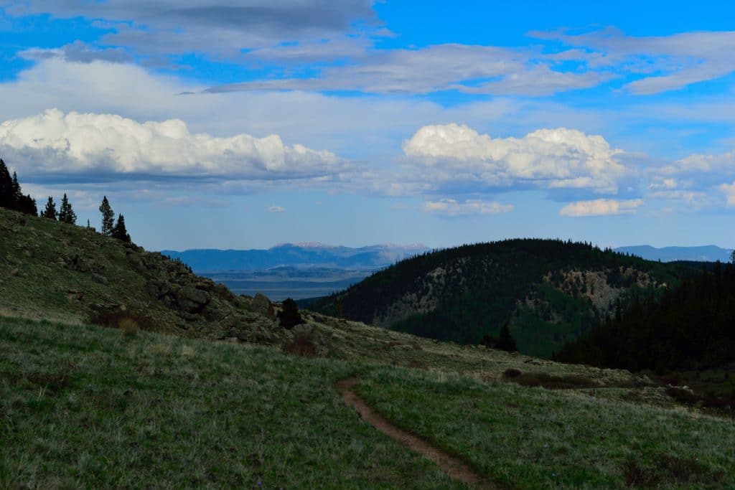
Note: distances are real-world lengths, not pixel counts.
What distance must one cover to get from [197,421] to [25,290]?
31242 mm

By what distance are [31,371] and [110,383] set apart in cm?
218

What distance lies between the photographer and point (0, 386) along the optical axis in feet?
47.7

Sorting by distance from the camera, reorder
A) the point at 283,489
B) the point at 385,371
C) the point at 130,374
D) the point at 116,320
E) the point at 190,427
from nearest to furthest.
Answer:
1. the point at 283,489
2. the point at 190,427
3. the point at 130,374
4. the point at 385,371
5. the point at 116,320

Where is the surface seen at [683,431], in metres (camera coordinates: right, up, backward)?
(12.43, -7.34, -22.67)

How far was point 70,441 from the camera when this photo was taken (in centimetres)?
1238

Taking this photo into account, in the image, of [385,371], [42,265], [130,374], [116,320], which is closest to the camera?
[130,374]

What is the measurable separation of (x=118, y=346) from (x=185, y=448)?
37.2 ft

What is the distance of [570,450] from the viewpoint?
18297 millimetres

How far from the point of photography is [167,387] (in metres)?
18.7

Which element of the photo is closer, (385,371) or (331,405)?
(331,405)

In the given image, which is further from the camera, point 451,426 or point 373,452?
point 451,426

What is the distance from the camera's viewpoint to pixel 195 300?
55281 mm

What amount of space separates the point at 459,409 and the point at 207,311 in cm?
3795

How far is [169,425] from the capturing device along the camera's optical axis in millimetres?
14883

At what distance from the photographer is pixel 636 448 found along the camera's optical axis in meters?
19.4

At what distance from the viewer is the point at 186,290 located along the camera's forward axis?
56.2 m

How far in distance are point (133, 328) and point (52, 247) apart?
28847mm

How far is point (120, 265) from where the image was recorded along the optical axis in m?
57.8

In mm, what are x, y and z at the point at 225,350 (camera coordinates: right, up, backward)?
(-6947, -5171, -28250)

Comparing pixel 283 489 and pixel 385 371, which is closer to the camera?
pixel 283 489

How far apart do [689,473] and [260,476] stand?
12.6 m

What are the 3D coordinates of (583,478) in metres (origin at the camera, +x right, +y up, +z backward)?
(6.00, -6.49, -15.98)
